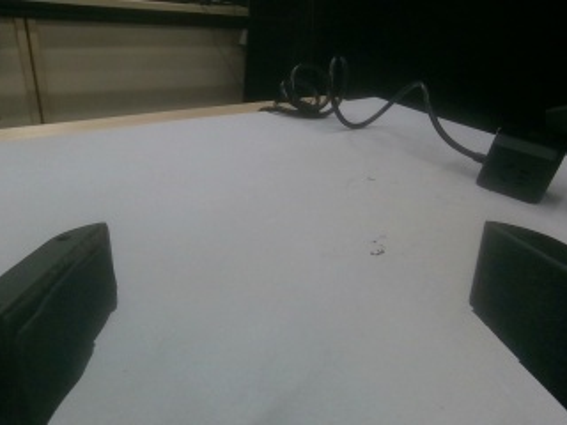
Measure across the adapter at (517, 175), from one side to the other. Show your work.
Real size ≈ 5.2 cm
Edge pixels: (511, 195), (529, 143)
Apparent size = √((529 − 511)² + (195 − 143)²) = 55 px
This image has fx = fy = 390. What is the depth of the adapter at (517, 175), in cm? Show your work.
Distance from the camera = focal length × real size ÷ apparent size = 390 × 5.2 ÷ 55 = 36.9 cm
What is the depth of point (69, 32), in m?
1.272
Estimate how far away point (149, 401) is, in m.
0.157
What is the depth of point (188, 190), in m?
0.315
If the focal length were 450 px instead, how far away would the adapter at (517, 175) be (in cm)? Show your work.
Distance from the camera = focal length × real size ÷ apparent size = 450 × 5.2 ÷ 55 = 42.5 cm
